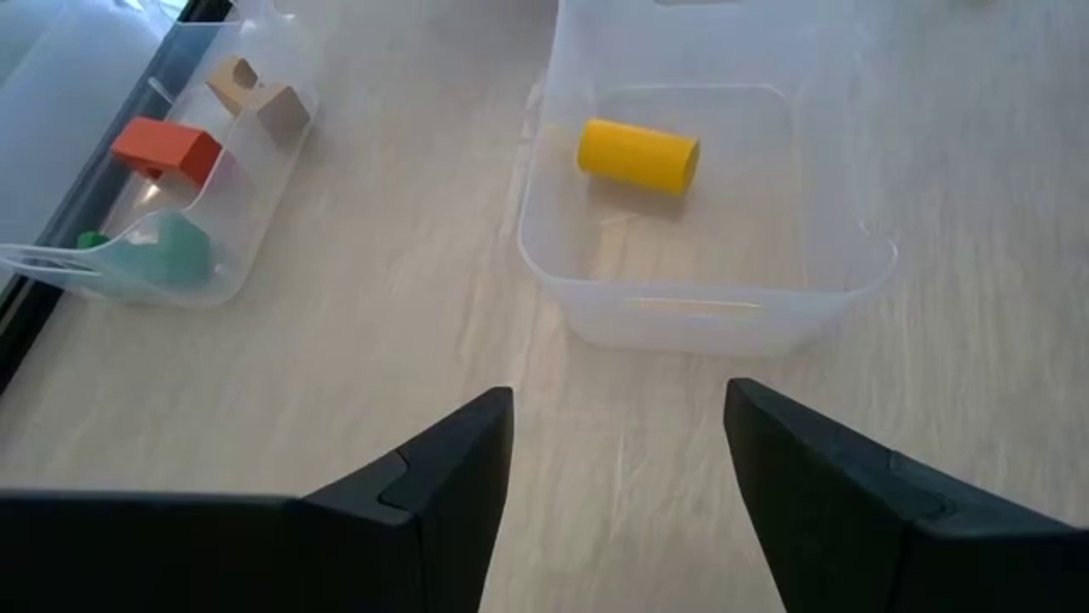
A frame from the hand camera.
- Please state where the yellow cylinder is relative to the camera as three numbers (x, y, z) in cm, using axes x right, y up, z backward.
= (4.3, 8.4, -29.2)
